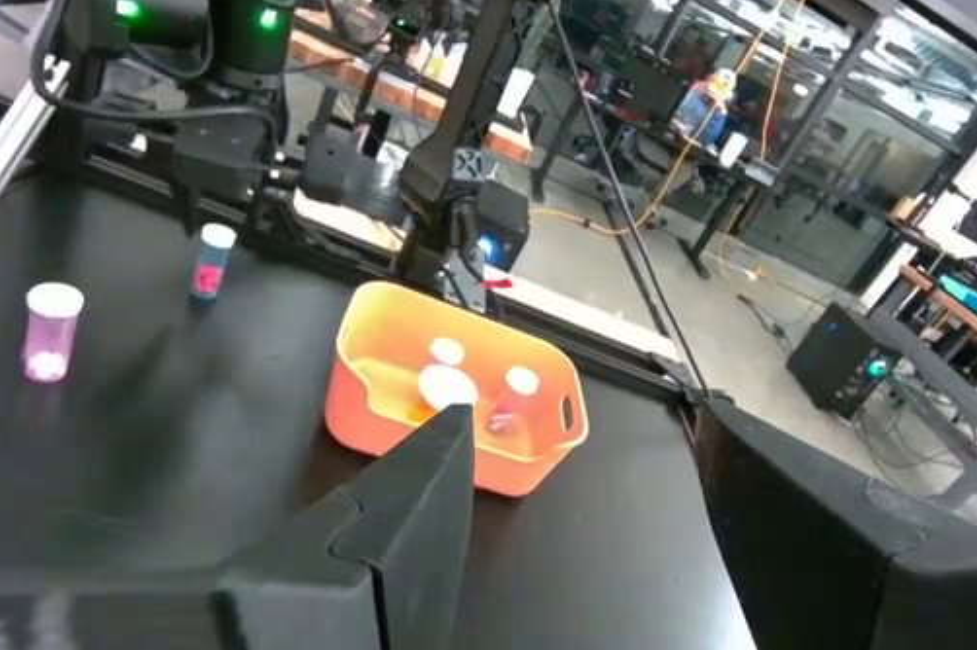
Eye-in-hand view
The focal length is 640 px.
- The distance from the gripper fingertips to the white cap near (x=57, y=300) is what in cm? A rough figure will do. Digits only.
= 41
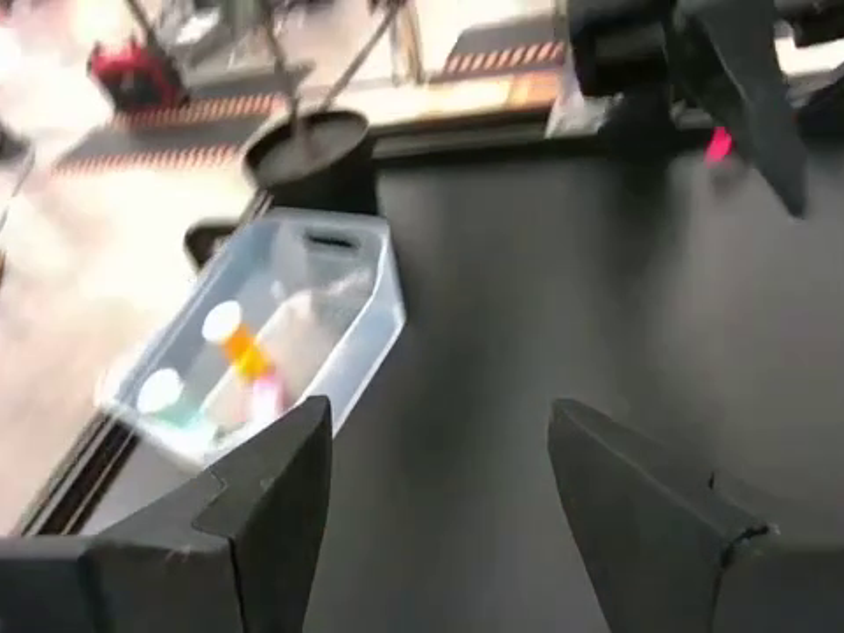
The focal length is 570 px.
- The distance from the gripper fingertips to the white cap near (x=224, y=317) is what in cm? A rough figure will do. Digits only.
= 34
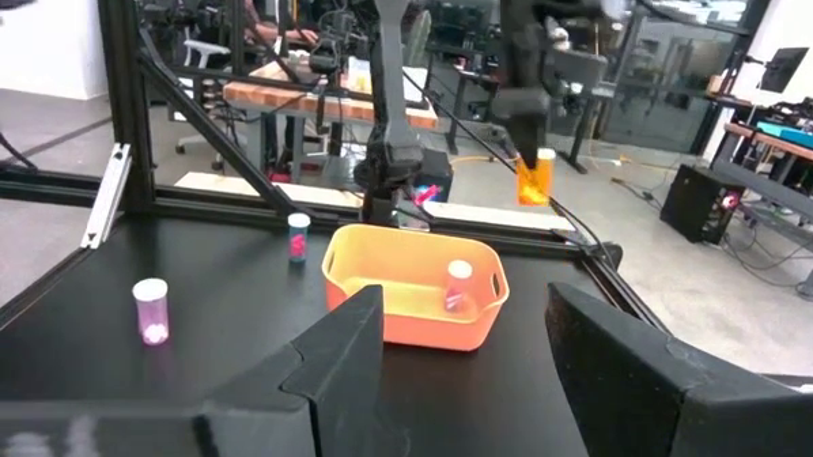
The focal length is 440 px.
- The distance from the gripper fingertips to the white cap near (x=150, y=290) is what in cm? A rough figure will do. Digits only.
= 41
